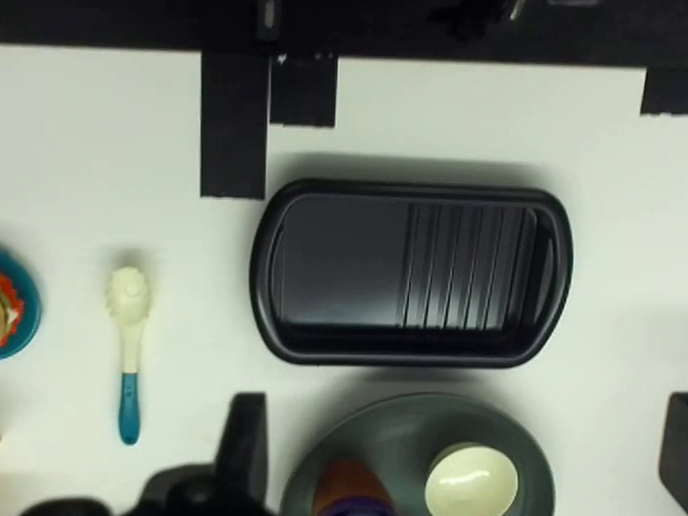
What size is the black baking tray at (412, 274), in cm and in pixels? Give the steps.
Actual span: about 25.6 cm
Edge pixels: (250, 270), (570, 277)
Apparent span = sqrt((570 - 250)^2 + (277 - 270)^2) = 320 px
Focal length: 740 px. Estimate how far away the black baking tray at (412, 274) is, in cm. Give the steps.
Depth = focal length * actual span / apparent span = 740 * 25.6 / 320 = 59.2 cm
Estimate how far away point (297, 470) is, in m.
0.637
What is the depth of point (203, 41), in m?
1.236
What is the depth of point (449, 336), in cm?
62.6
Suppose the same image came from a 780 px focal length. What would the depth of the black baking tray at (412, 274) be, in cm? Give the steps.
Depth = focal length * actual span / apparent span = 780 * 25.6 / 320 = 62.4 cm
